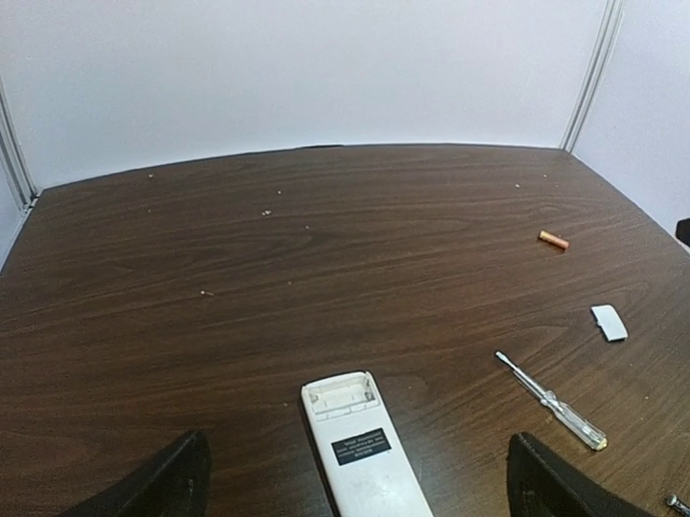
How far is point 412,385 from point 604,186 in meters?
0.675

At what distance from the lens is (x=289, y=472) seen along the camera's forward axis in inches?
8.53

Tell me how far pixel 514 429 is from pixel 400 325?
136mm

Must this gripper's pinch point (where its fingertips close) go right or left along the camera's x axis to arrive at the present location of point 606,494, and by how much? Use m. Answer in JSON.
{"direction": "right", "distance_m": 0.053}

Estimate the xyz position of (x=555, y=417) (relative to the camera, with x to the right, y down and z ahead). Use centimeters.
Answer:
(17.3, 12.8, 26.1)

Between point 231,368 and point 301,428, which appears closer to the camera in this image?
point 301,428

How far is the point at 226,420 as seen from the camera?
0.780ft

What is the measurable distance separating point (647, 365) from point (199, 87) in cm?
69.8

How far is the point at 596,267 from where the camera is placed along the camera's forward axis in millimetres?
424

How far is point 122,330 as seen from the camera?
0.279 metres

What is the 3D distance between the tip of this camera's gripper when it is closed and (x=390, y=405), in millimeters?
180

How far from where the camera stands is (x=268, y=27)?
0.444 m

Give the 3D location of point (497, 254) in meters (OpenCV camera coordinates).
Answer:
(0.173, -0.017, 0.416)

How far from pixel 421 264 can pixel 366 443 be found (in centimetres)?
21.4

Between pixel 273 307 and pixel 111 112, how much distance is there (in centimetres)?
41.8

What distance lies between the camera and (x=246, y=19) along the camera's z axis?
42.4 cm

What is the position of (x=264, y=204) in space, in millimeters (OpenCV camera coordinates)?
(-112, -81, 441)

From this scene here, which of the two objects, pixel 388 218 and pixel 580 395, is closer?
pixel 580 395

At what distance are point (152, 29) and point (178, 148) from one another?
197mm

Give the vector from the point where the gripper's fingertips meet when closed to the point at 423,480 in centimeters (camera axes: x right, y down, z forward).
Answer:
(4.7, 9.5, 12.7)

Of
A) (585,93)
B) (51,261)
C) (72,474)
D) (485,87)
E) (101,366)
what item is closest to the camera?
(72,474)

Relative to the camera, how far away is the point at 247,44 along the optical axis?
0.451 meters

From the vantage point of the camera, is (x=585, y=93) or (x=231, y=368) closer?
(x=231, y=368)

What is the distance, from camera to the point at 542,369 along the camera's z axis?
0.976 feet

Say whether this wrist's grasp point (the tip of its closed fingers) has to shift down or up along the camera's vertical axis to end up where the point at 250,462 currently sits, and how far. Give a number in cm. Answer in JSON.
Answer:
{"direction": "down", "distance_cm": 8.0}

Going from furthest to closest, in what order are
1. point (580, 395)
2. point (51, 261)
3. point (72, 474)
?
point (51, 261) > point (580, 395) > point (72, 474)

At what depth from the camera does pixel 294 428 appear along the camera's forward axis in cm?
24.2
